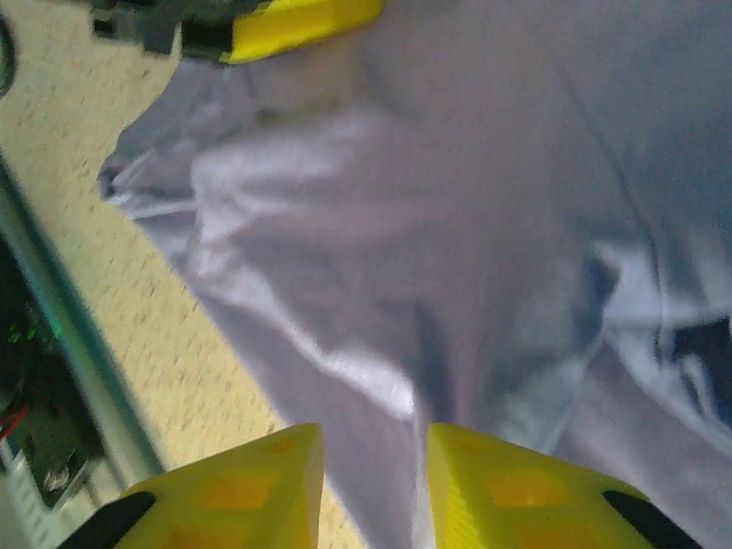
[request] Under 3 in from my fingertips to the shirt near x=378, y=229?
[reply] No.
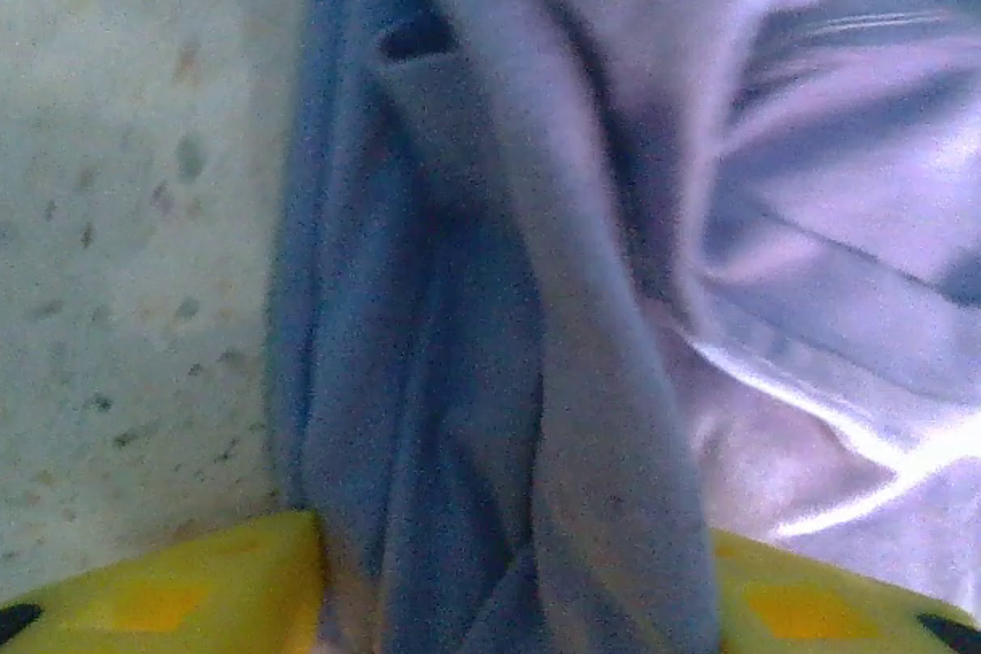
[request] Under 2.4 in from my fingertips to the shirt near x=482, y=332?
[reply] Yes.
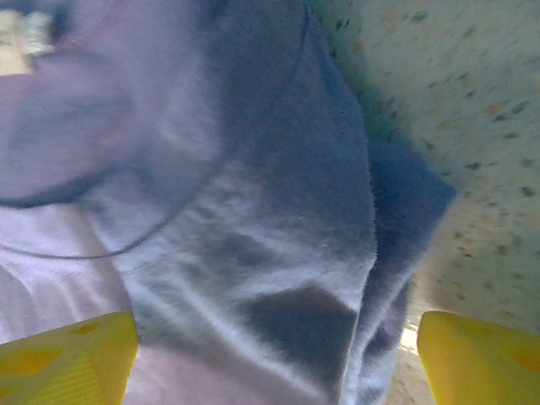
[request] Under 3 in from my fingertips to the cloth near x=236, y=211?
[reply] Yes.
